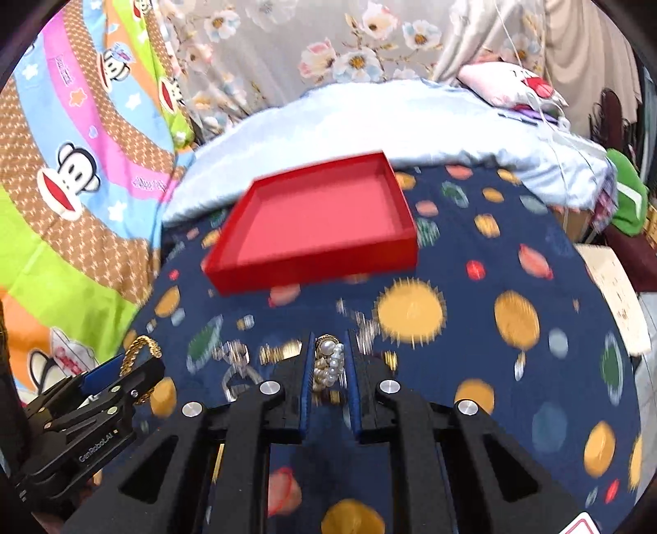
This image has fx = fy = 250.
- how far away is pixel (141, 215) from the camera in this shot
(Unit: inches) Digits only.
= 18.8
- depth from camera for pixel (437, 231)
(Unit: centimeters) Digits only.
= 29.4
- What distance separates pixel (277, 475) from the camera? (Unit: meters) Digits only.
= 0.154
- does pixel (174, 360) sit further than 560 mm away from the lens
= No.
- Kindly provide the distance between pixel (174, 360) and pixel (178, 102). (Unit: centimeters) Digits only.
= 107.0
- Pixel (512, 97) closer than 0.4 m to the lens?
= No.
